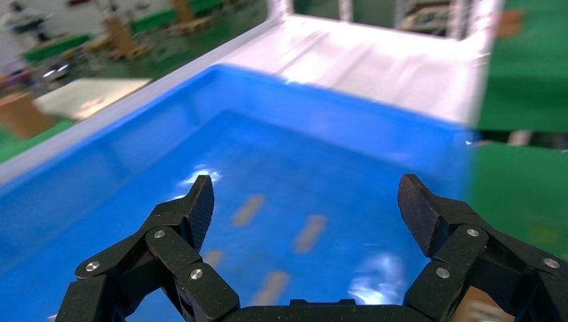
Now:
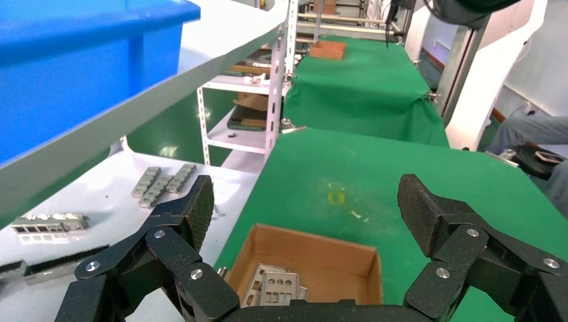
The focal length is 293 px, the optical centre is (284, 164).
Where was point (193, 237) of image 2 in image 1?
on the gripper
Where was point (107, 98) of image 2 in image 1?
hidden
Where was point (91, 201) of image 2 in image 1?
hidden
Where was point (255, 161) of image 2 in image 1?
hidden
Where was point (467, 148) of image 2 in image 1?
out of view
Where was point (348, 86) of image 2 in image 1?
[532, 75]
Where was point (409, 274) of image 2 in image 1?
out of view
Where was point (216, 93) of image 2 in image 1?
hidden
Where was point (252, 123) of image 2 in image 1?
hidden
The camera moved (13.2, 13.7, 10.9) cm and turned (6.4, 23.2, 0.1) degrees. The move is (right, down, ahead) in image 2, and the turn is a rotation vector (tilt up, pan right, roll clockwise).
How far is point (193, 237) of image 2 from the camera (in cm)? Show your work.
Same point in image 1: it moves with the camera, so can't triangulate
Depth ≈ 12.2 cm
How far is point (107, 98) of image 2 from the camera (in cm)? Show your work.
Same point in image 1: hidden, so can't triangulate
Depth ≈ 18.0 cm
